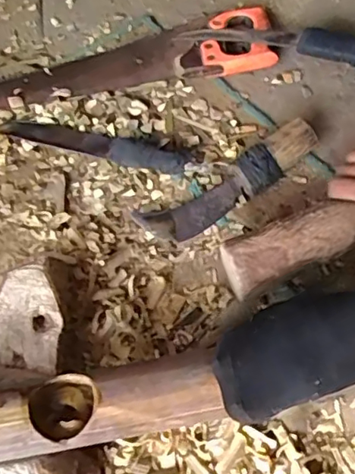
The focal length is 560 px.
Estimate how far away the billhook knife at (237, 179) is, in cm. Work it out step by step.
Edge pixels: (149, 232), (317, 136)
True size across the view ≈ 23.4 cm
Apparent size = √((317 − 149)² + (232 − 136)²) = 193 px
Distance from the camera = focal length × true size ÷ apparent size = 560 × 23.4 ÷ 193 = 67.9 cm
